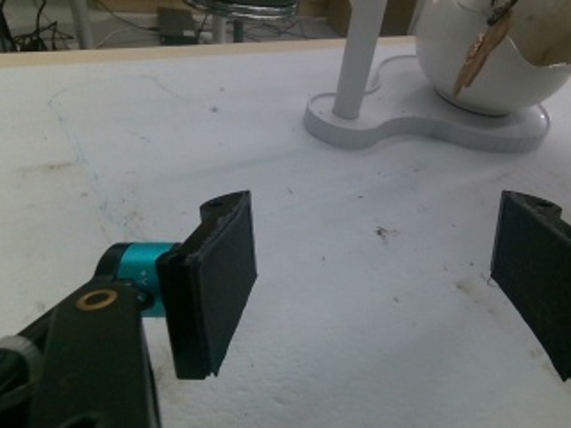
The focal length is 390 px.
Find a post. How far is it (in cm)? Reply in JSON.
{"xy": [361, 54], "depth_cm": 25.6}
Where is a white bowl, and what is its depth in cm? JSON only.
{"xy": [488, 61], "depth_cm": 28.6}
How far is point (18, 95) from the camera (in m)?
0.25
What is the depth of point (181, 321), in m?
0.07
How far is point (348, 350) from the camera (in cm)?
15.8
